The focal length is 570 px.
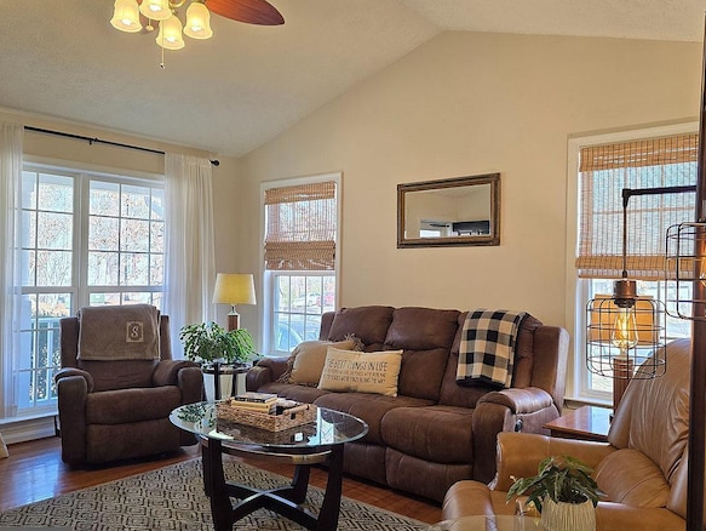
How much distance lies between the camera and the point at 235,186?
5956 mm

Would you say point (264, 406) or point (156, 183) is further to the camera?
point (156, 183)

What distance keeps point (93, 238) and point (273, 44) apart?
89.3 inches

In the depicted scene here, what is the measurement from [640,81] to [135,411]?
389cm

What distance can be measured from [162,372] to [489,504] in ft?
10.0

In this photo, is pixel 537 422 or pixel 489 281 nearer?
pixel 537 422

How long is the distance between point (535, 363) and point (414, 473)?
40.3 inches

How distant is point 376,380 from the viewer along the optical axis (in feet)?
12.8

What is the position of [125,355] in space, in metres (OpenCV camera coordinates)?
(-1.74, 0.69, 4.41)

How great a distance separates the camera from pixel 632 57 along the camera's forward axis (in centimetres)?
345

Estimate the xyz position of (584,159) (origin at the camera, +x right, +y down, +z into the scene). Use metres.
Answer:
(1.49, -0.68, 3.65)

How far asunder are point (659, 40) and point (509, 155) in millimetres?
1125

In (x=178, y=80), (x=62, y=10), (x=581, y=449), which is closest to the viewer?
(x=581, y=449)

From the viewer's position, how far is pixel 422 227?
4.50 meters

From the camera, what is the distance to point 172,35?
102 inches

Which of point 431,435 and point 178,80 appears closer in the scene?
point 431,435

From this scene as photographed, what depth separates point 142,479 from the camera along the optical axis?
141 inches

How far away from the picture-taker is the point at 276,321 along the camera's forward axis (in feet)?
18.7

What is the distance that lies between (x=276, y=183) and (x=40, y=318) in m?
2.37

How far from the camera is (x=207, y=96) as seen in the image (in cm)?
468

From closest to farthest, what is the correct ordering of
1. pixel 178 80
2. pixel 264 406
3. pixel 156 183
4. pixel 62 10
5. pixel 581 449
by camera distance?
pixel 581 449 < pixel 264 406 < pixel 62 10 < pixel 178 80 < pixel 156 183

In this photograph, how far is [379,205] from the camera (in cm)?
479

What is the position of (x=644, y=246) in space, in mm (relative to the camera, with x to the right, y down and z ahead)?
(1747, -112, 3378)
